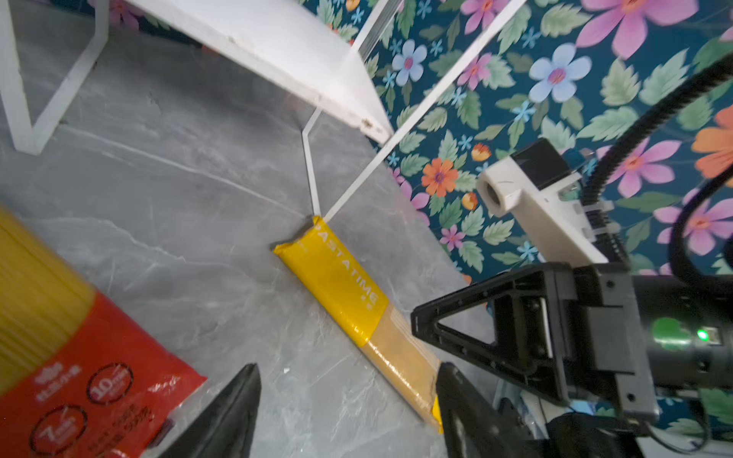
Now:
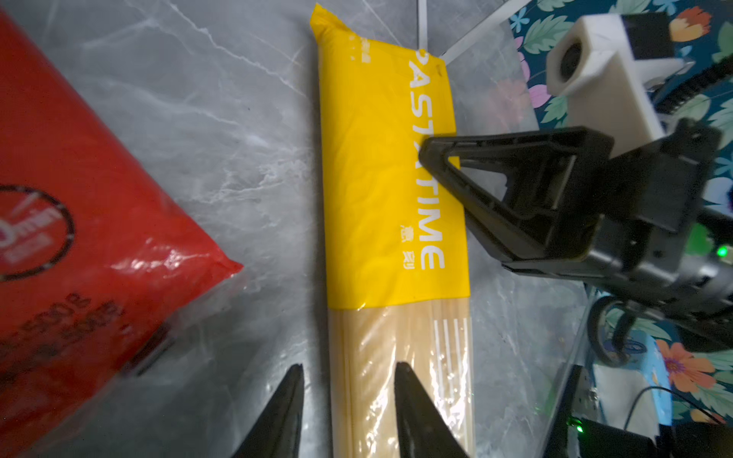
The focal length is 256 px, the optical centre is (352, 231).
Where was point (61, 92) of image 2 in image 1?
[124, 318]
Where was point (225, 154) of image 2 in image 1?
[194, 318]
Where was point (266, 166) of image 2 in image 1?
[218, 317]
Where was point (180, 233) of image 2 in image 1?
[175, 367]
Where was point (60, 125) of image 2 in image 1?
[126, 333]
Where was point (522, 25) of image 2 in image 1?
[396, 161]
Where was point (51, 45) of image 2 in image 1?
[111, 293]
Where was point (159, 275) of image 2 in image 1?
[167, 390]
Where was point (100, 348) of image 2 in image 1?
[140, 433]
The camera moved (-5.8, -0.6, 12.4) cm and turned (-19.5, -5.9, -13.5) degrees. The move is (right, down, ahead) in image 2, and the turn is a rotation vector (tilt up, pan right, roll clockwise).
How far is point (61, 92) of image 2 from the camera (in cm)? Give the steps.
Match in image 1: (124, 318)
Lens distortion: small
With the camera's turn undone = (124, 318) rotated by (19.5, 5.9, 13.5) degrees = (168, 179)
Parallax in x = 168 − 61 = 107 px
Pixels from centre = 168 − 352 = -184 px
Depth = (focal length × move right − pixels from centre × move ahead) ÷ parallax = (256 × (-5.8) − (-184) × 12.4) ÷ 107 = (-1484.8 − (-2281.6)) ÷ 107 = 796.8 ÷ 107 = 7.4 cm
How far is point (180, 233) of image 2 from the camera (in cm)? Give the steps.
Match in image 1: (175, 367)
Lens distortion: small, but non-square pixels can throw off triangulation
Depth by eye ≈ 8.4 cm
